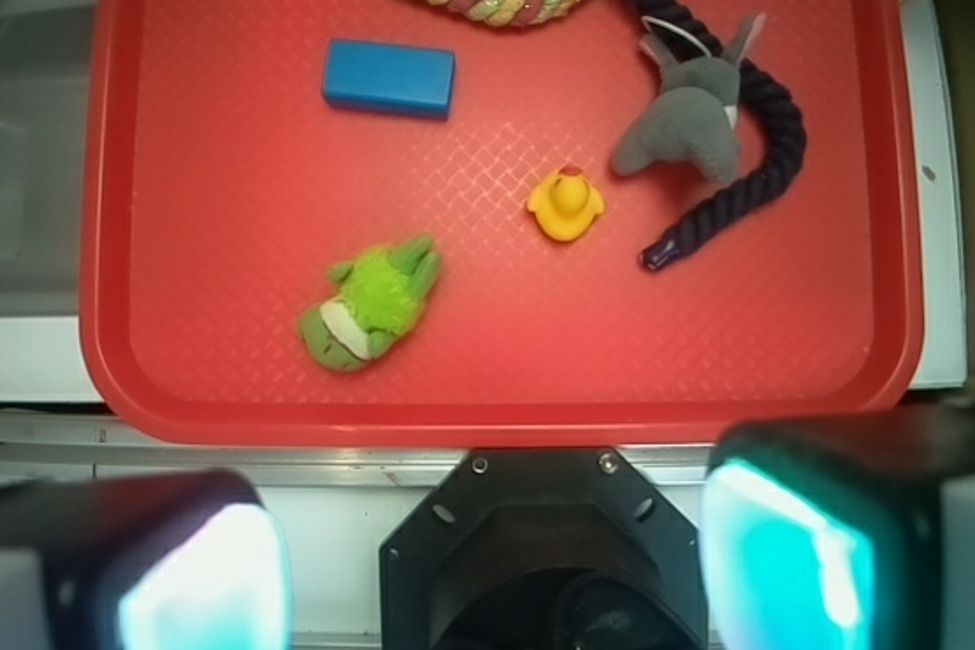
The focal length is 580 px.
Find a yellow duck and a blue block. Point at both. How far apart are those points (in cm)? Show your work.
Yellow duck: pixel (564, 206), depth ~ 26.4 cm
Blue block: pixel (390, 79), depth ~ 27.2 cm
Difference across the image ~ 10.2 cm
Depth difference = 27.2 - 26.4 = 0.8 cm
Straight-line distance = sqrt(difference across the image**2 + depth difference**2) = sqrt(10.2**2 + 0.8**2) = 10.2 cm
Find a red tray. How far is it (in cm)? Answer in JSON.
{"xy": [215, 368], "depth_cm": 27.4}
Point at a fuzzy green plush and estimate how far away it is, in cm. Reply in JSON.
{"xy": [373, 308], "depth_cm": 24.8}
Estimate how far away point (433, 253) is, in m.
0.259
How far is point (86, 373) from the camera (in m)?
0.256
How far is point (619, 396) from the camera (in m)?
0.281
